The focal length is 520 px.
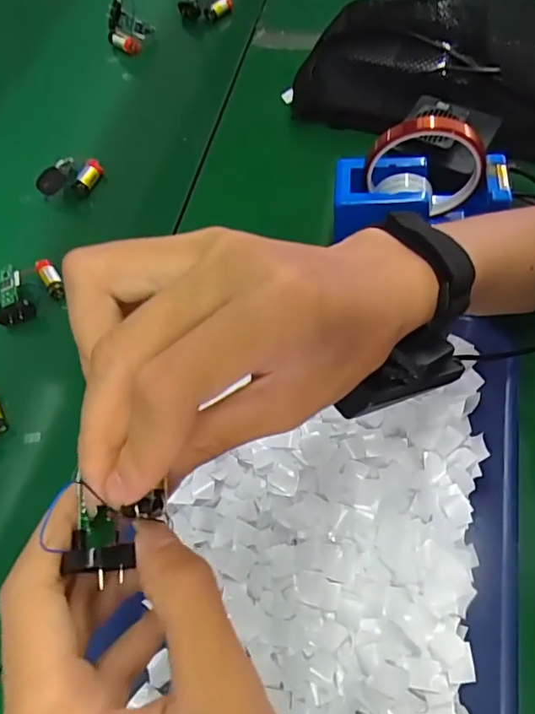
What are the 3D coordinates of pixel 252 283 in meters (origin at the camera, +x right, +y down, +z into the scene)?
(-0.004, -0.021, 0.148)

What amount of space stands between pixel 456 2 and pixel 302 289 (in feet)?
1.65

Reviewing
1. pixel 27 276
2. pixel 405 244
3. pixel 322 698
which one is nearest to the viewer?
pixel 405 244

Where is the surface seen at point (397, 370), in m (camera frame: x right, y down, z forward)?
(0.061, 0.007, 0.238)

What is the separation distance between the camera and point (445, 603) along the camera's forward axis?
11.90 inches

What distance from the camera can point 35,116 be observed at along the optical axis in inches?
24.43

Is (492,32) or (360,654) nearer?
(360,654)

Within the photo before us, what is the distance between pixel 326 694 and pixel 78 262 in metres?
0.28

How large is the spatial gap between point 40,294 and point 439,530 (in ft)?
1.25

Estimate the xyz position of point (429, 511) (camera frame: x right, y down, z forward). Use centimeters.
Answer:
(10.5, 10.0, 32.8)

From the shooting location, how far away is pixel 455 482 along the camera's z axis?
1.099ft

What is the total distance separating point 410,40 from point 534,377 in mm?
334

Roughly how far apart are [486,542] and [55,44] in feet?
2.39

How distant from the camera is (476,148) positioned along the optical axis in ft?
1.18

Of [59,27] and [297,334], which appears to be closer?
[297,334]

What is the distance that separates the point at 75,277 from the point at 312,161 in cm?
45.9

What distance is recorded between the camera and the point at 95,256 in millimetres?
158

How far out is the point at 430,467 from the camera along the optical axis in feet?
1.13

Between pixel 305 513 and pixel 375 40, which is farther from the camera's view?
pixel 375 40

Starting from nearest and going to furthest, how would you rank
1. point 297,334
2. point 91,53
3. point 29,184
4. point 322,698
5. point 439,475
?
1. point 297,334
2. point 322,698
3. point 439,475
4. point 29,184
5. point 91,53

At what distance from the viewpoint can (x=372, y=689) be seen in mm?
292

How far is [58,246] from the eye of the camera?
511 millimetres

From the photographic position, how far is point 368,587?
315 mm
